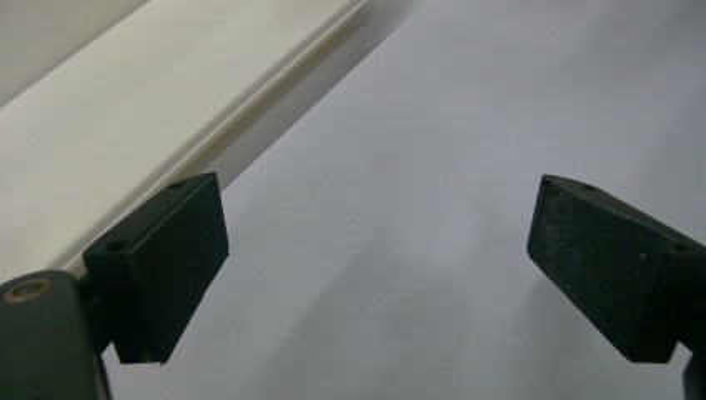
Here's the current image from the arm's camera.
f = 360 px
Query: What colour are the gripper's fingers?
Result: Very dark green or black
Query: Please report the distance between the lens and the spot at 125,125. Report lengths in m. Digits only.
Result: 0.209
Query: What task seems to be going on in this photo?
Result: No clear task can be made out, as the open gripper is just held over a plain, pale surface.
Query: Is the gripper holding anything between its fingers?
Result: No, nothing
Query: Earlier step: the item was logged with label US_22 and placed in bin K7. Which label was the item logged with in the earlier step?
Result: The item was logged with label US_22.
